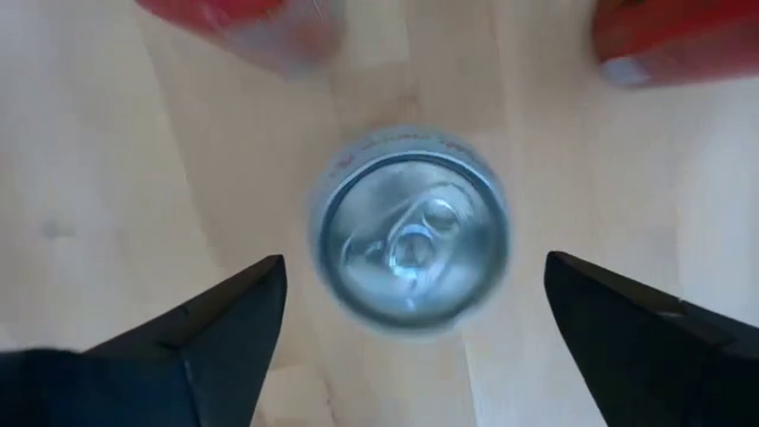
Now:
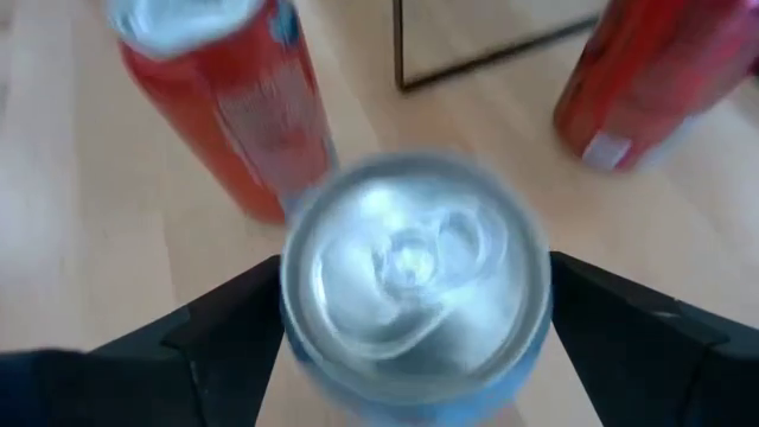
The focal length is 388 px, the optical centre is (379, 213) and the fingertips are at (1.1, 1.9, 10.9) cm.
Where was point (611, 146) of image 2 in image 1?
[632, 72]
